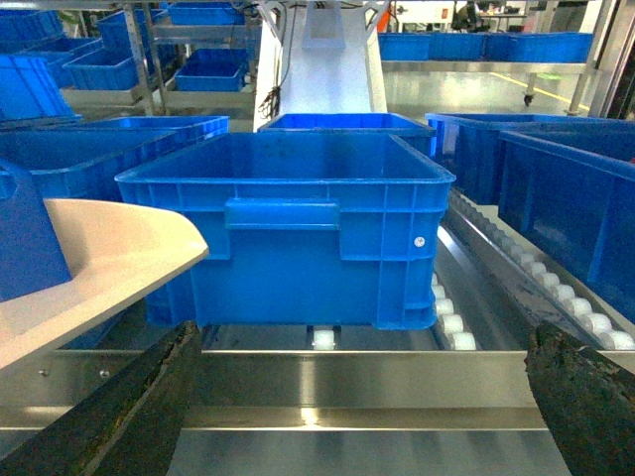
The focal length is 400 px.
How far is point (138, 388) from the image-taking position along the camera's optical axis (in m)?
0.074

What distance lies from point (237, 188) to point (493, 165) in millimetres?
614

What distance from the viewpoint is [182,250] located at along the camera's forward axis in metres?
0.294

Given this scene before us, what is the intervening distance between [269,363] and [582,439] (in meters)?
0.306

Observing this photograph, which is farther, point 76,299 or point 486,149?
point 486,149

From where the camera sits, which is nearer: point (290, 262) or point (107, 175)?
point (290, 262)

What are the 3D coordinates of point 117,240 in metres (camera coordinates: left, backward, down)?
(0.158, -0.304, -0.004)

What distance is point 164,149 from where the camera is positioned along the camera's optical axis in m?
0.711

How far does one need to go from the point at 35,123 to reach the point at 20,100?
7.9 centimetres

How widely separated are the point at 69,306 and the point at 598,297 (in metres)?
0.608

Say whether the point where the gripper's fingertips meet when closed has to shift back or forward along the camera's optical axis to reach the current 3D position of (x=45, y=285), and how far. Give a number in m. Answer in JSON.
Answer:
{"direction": "forward", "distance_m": 0.170}

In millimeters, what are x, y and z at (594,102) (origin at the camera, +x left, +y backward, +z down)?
(-721, -1054, -382)

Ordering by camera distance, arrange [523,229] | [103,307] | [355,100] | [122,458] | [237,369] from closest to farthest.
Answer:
[122,458]
[103,307]
[237,369]
[523,229]
[355,100]

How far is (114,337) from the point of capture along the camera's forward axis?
41.0 centimetres

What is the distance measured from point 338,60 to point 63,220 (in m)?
1.272

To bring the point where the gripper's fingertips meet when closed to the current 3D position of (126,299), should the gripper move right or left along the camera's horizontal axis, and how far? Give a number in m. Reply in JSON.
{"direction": "left", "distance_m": 0.126}

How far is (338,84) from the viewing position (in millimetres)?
1402

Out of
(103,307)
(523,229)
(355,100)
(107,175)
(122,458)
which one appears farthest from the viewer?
(355,100)

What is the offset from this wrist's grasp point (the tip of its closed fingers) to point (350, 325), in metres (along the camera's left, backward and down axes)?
(-0.020, -0.338, 0.066)

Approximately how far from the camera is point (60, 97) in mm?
1139

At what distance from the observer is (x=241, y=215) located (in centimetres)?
36.1

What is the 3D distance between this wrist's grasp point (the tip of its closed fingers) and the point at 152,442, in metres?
0.051

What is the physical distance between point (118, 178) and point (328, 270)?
217 mm

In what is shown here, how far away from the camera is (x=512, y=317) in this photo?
48.1 centimetres

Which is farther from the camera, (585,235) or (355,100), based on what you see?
(355,100)

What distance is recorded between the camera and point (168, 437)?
85 mm

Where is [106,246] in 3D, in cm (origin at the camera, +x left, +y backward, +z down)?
(16.6, -30.3, 0.1)
